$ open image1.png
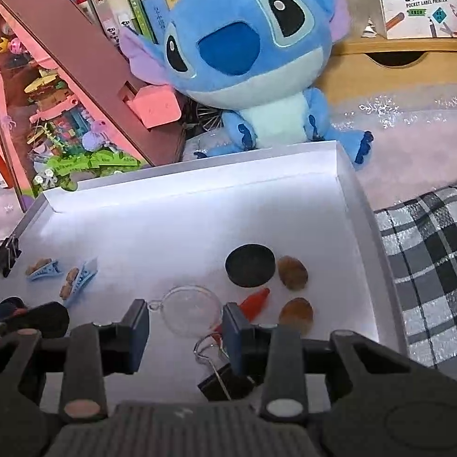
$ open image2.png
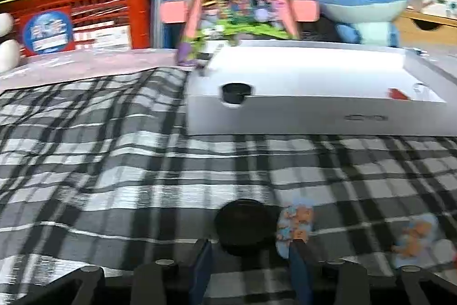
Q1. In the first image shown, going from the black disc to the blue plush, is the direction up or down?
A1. up

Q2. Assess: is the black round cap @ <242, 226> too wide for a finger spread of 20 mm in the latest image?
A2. yes

